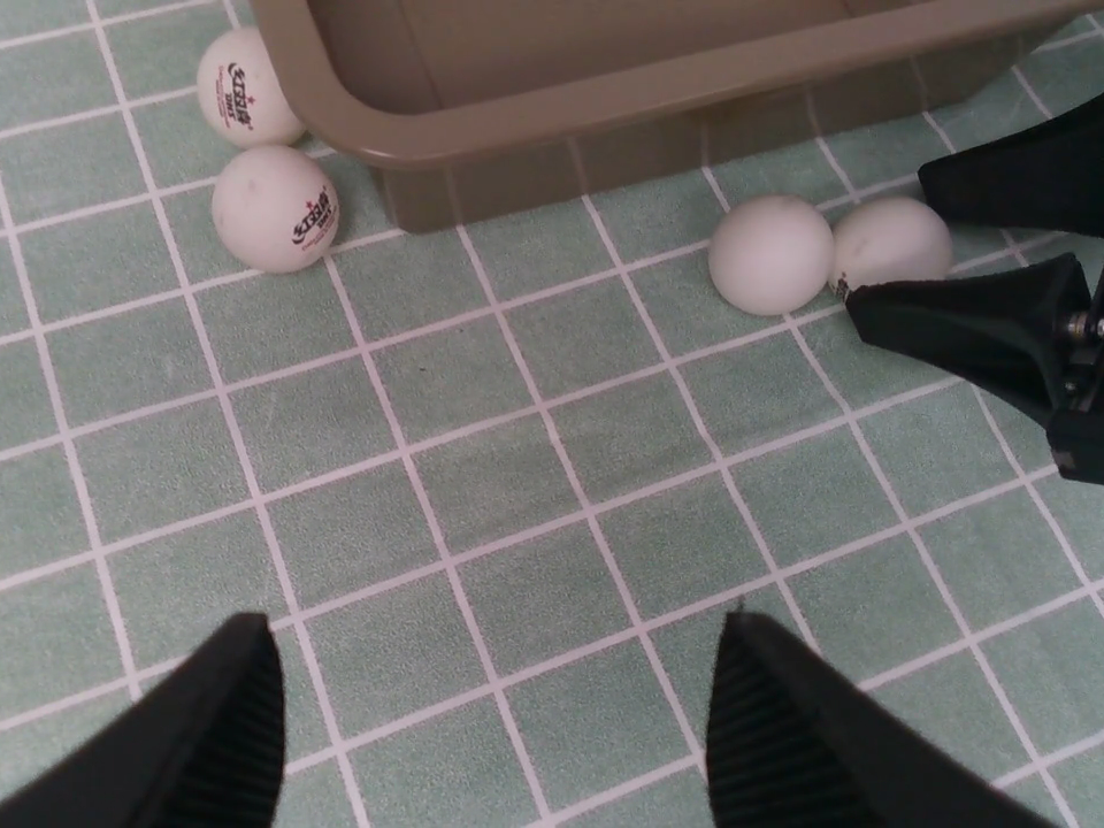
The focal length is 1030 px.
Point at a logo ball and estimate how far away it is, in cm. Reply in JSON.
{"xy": [276, 207], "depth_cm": 32.3}
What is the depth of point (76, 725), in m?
0.287
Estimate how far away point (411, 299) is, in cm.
35.0
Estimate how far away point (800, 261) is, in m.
0.333
